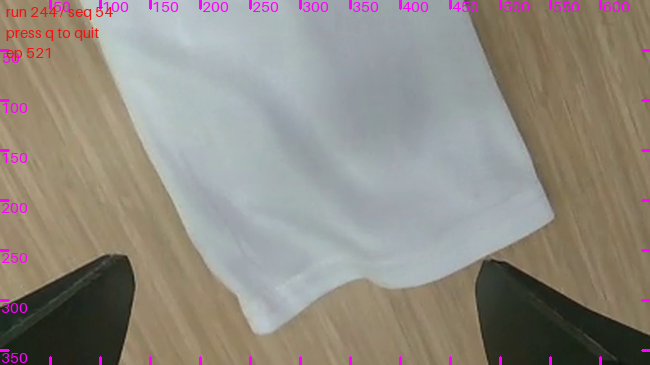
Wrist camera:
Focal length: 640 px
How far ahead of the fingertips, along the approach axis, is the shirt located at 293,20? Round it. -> That'd be 14 centimetres.
